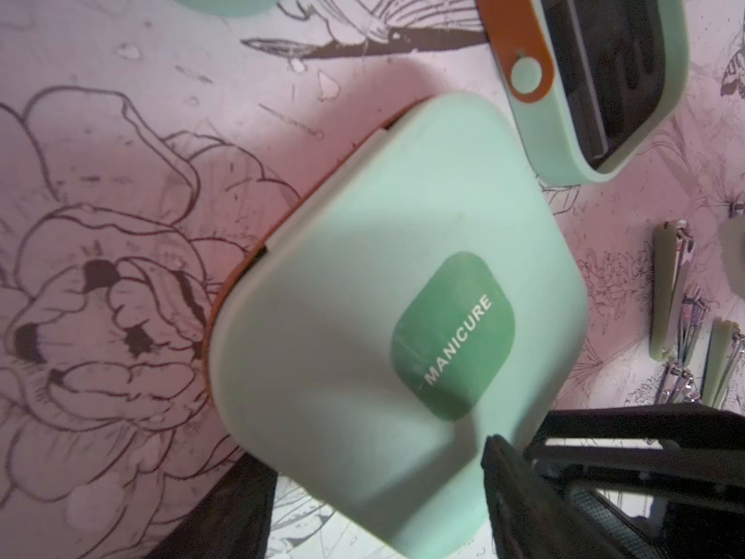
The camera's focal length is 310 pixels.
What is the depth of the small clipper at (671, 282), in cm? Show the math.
Physical span ~ 8.8 cm
Opposite edges: (669, 356), (674, 221)
Apparent span = sqrt((674 - 669)**2 + (356 - 221)**2) = 135 px
Distance from the camera = focal length * physical span / apparent span = 310 * 8.8 / 135 = 20.2 cm
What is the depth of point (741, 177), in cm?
25.1
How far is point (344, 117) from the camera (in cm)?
9.4
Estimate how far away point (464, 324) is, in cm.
9.2
